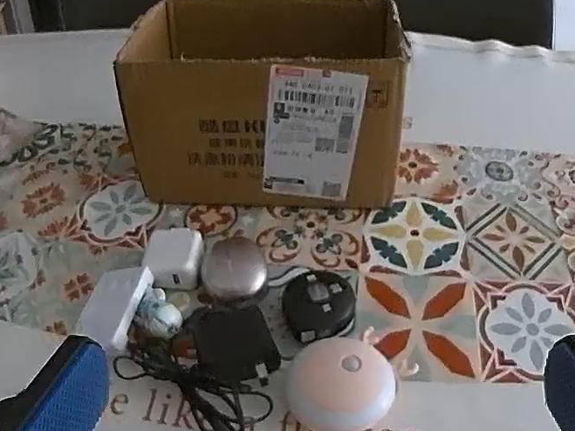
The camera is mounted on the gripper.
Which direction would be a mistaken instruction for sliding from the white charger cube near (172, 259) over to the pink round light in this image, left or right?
left
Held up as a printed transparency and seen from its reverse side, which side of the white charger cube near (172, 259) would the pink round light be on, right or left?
left
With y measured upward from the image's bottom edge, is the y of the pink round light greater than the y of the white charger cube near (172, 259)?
no
